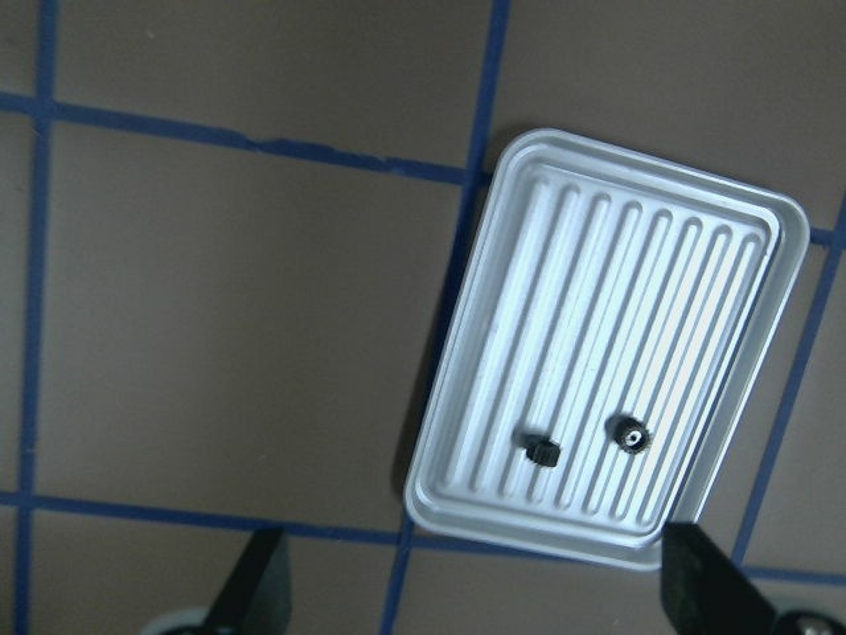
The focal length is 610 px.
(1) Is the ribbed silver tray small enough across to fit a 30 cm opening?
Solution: Yes
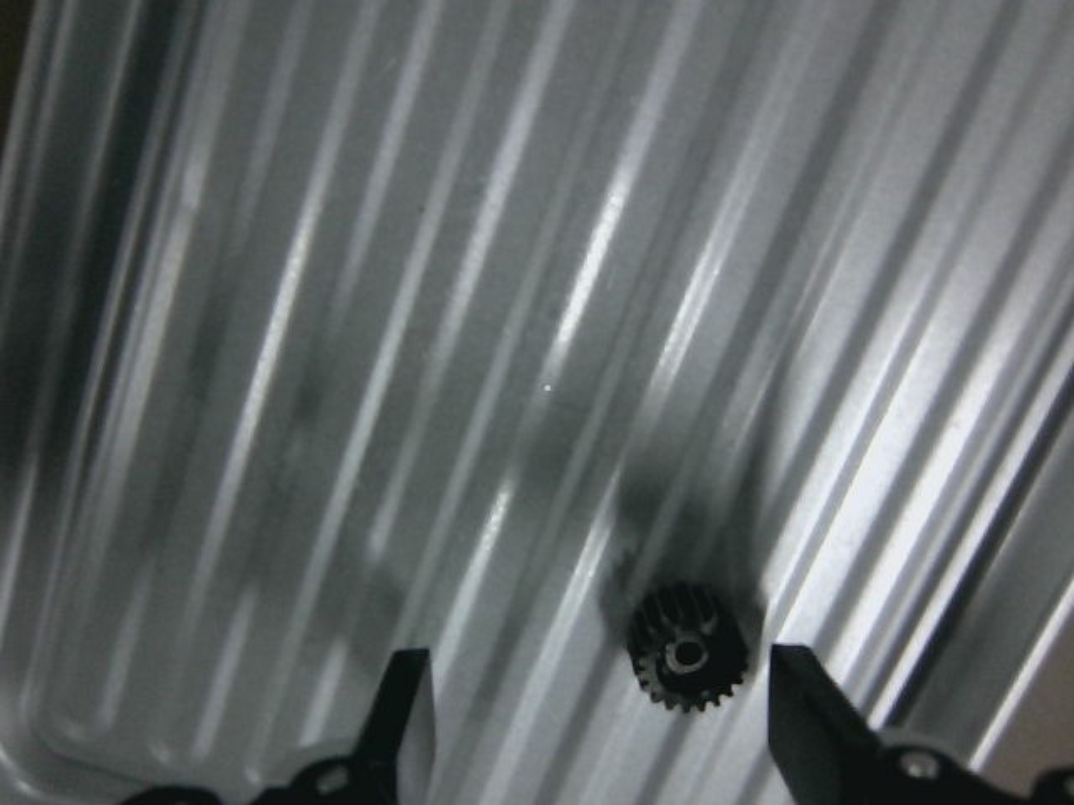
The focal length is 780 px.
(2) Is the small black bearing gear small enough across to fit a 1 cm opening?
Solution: No
